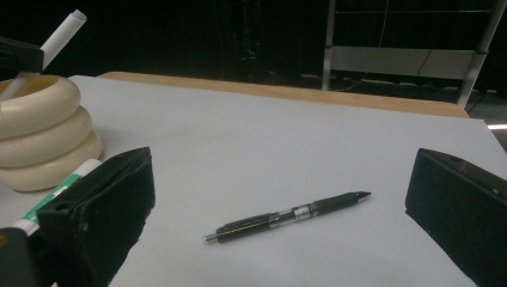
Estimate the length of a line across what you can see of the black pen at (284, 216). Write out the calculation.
Physical span ≈ 14.7 cm
Edges: (203, 238), (370, 194)
Apparent span = √((370 − 203)² + (238 − 194)²) = 173 px
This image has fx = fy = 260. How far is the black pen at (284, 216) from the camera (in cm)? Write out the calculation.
Depth = focal length × physical span / apparent span = 260 × 14.7 / 173 = 22.1 cm
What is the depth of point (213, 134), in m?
0.347
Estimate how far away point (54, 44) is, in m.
0.252
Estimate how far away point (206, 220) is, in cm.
22.7
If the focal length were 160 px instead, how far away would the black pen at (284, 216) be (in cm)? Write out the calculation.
Depth = focal length × physical span / apparent span = 160 × 14.7 / 173 = 13.6 cm
